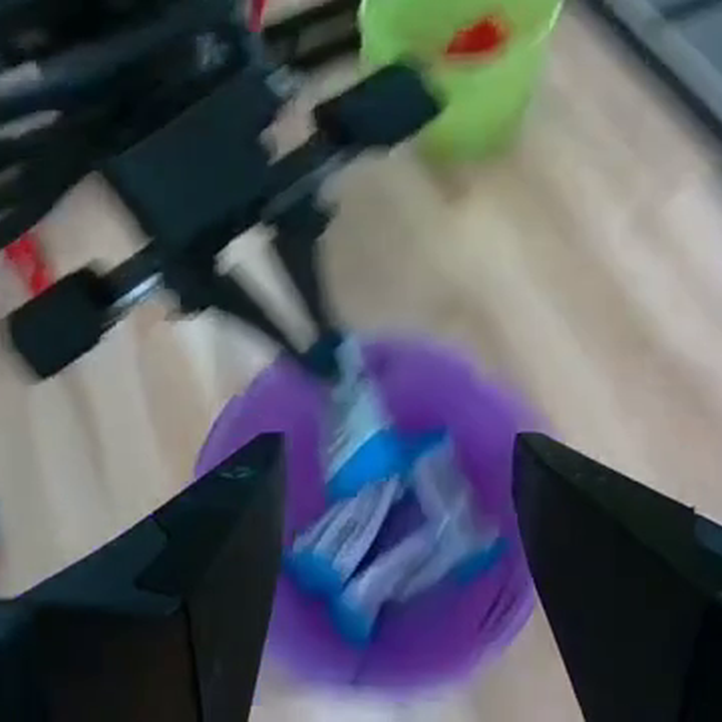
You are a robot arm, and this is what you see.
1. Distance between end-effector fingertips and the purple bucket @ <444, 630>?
That's about 0.312 m.
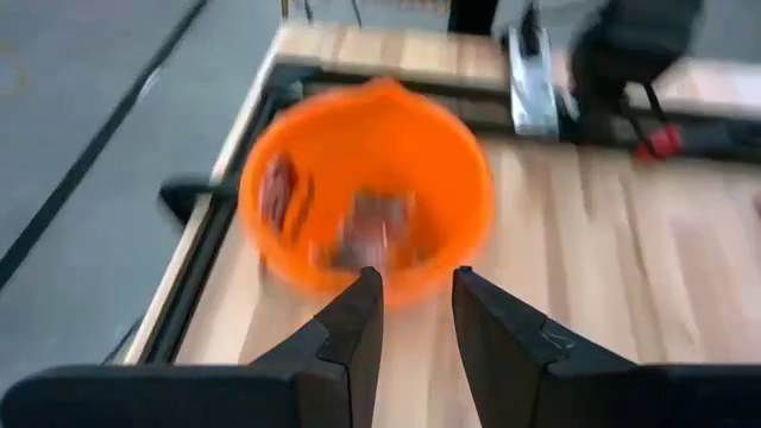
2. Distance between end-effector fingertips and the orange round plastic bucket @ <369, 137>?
That's about 0.232 m.
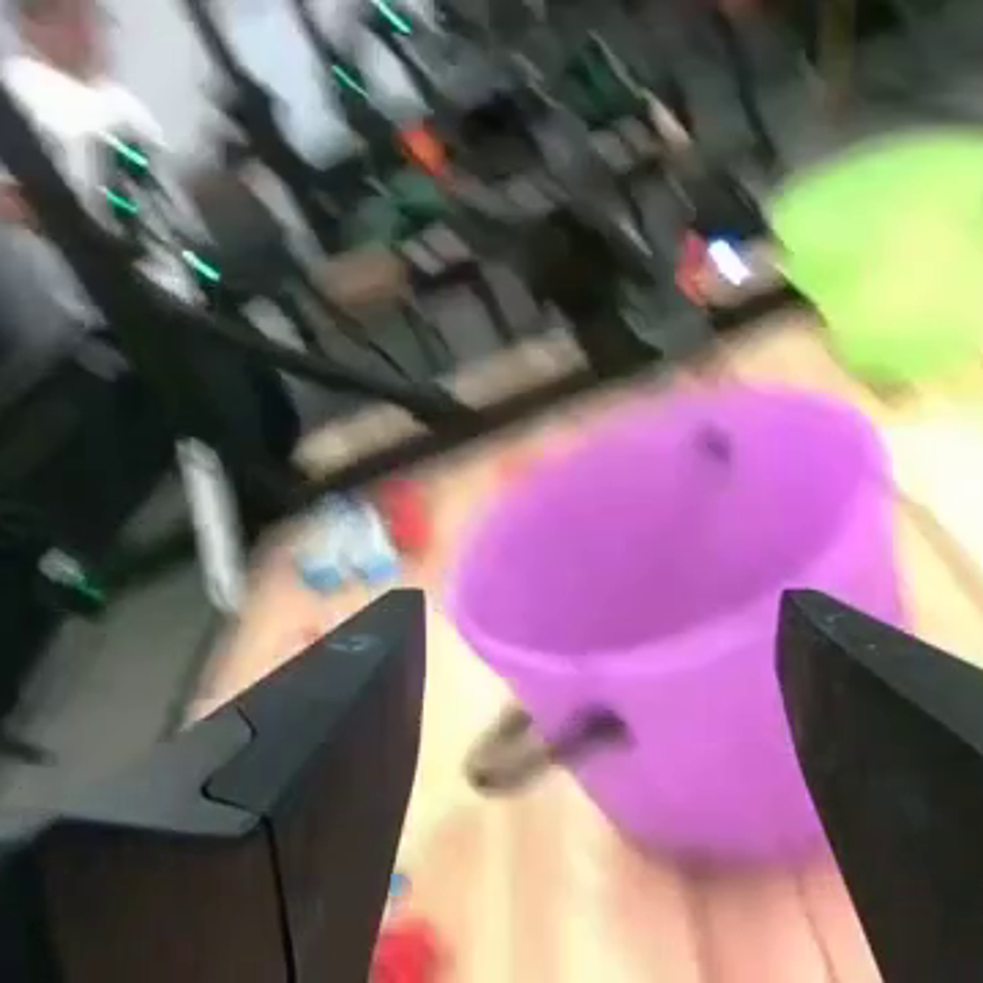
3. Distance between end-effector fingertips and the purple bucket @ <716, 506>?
That's about 0.320 m.
